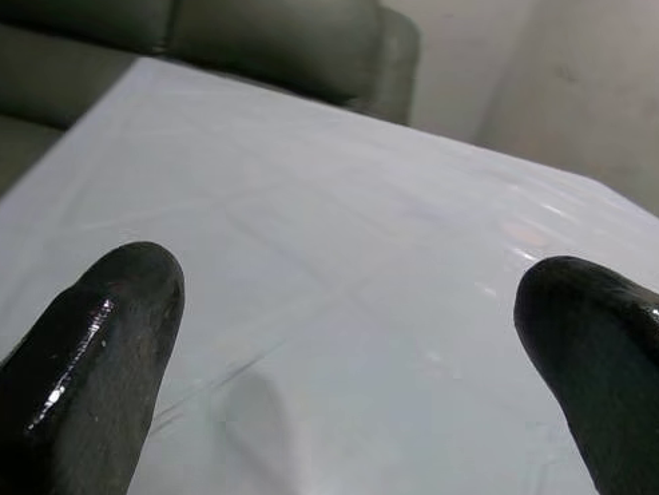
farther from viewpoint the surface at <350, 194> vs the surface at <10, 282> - The surface at <350, 194>
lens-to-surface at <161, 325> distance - 3.5 inches
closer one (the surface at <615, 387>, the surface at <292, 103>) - The surface at <615, 387>
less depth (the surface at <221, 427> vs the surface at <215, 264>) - The surface at <221, 427>
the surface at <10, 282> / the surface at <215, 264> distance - 3.6 inches
